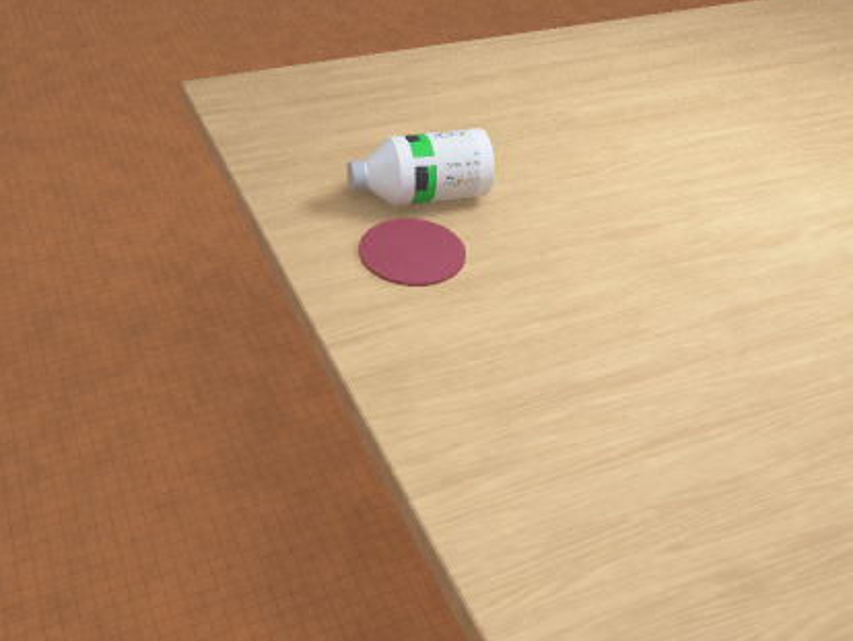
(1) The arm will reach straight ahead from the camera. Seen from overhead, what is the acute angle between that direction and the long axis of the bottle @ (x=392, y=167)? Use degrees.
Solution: approx. 68°
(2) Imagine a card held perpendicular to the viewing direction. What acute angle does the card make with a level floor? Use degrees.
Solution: approx. 49°
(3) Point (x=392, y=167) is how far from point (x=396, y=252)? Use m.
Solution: approx. 0.088 metres
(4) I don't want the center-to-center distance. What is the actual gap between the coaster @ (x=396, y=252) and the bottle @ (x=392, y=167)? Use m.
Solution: approx. 0.015 metres
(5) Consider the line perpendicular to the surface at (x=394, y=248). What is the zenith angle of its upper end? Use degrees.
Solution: approx. 0°
